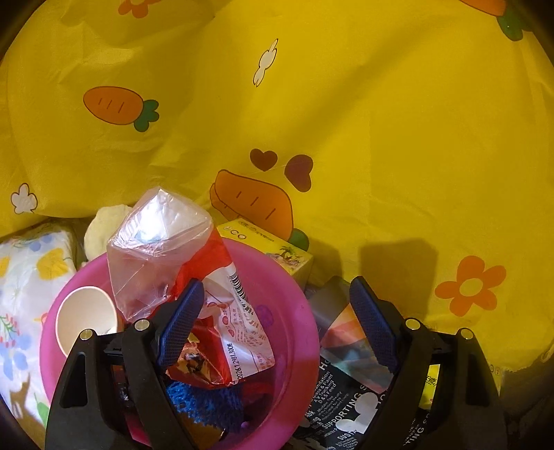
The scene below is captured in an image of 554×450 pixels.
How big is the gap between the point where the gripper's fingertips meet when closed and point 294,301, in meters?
0.038

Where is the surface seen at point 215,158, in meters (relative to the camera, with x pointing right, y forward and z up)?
(-0.103, 0.350, 0.119)

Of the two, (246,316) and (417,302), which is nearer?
(246,316)

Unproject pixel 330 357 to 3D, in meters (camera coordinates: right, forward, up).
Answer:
(0.069, 0.225, -0.163)

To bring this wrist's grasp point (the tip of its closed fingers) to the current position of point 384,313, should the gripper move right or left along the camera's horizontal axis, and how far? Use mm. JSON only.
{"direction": "right", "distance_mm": 46}

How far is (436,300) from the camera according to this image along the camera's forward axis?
182mm

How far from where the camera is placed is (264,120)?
0.240 m

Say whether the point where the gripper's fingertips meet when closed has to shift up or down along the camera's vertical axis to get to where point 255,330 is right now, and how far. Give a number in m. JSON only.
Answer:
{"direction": "down", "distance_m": 0.031}

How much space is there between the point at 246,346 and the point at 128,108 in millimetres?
433

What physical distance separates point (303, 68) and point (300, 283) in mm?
278

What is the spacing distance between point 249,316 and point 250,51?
12.75 inches

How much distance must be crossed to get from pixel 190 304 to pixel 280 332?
0.104 m

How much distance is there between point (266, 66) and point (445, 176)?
0.769 feet

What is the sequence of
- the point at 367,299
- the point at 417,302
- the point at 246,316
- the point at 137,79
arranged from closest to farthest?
the point at 367,299, the point at 246,316, the point at 417,302, the point at 137,79

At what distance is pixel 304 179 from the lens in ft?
0.883

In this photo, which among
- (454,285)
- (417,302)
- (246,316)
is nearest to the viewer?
(246,316)

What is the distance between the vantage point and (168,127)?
0.358 meters

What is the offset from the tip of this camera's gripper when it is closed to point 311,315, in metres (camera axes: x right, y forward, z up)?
(0.025, 0.014, -0.028)

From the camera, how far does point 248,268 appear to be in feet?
0.674

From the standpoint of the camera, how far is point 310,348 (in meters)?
0.119

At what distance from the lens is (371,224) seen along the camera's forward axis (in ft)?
0.738

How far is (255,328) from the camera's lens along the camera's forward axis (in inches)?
4.96

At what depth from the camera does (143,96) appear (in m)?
0.291

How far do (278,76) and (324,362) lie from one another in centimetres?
35.9

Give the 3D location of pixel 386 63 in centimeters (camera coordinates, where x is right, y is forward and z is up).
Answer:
(10.5, 13.6, 15.4)

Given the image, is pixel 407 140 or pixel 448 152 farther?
pixel 407 140

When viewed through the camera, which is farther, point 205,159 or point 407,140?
point 205,159
